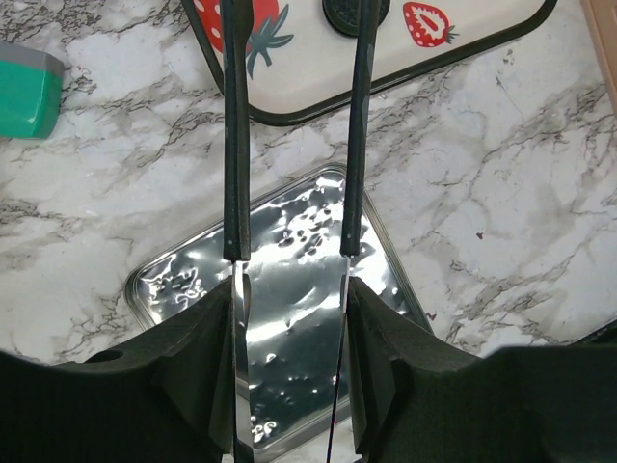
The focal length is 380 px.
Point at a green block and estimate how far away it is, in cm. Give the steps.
Pixel: (31, 72)
Edges: (31, 49), (31, 137)
Apparent size = 137 - 49 = 88 px
Actual size ≈ 4.9 cm
Depth = focal length * actual size / apparent size = 380 * 4.9 / 88 = 21.2 cm
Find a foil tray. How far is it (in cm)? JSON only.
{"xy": [296, 265], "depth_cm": 28.6}
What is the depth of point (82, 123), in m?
0.245
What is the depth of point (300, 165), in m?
0.276
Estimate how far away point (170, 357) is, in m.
0.071
